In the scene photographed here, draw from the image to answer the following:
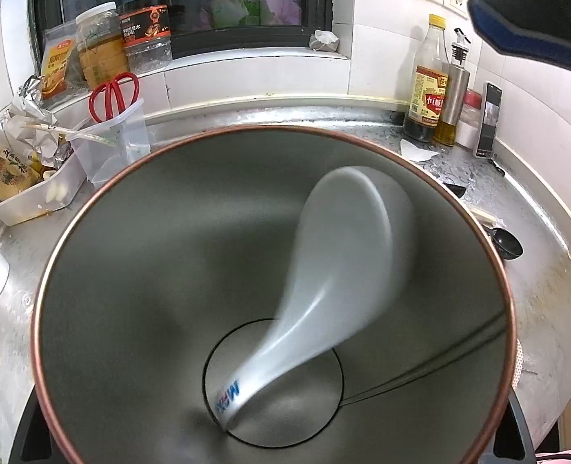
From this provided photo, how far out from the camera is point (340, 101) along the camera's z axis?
377 mm

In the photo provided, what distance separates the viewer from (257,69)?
32.5 cm

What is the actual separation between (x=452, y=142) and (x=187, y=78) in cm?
48.4

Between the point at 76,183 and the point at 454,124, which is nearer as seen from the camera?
the point at 76,183

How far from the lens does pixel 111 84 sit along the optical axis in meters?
0.260

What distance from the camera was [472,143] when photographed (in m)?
0.381

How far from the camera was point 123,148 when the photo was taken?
0.848 ft

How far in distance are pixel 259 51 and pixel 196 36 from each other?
126mm

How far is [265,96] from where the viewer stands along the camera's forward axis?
35.7 cm

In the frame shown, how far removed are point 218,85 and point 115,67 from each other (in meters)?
0.177

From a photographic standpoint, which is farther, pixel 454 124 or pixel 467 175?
pixel 454 124

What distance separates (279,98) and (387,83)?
206 millimetres

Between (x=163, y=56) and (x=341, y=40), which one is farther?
(x=341, y=40)

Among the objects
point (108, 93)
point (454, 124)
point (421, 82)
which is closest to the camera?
point (108, 93)

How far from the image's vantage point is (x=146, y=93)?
299 millimetres

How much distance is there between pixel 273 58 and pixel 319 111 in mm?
119

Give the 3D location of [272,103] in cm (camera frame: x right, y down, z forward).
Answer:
(-1.8, -20.4, 35.9)

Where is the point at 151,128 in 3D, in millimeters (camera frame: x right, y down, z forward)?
(-207, -166, 329)

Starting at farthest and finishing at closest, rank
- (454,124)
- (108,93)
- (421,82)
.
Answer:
(454,124) → (421,82) → (108,93)

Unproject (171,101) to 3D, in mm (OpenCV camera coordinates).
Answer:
(-173, -206, 321)

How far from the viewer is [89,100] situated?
25.3 cm

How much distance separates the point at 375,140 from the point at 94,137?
0.405m

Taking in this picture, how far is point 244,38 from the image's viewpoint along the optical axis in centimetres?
35.2
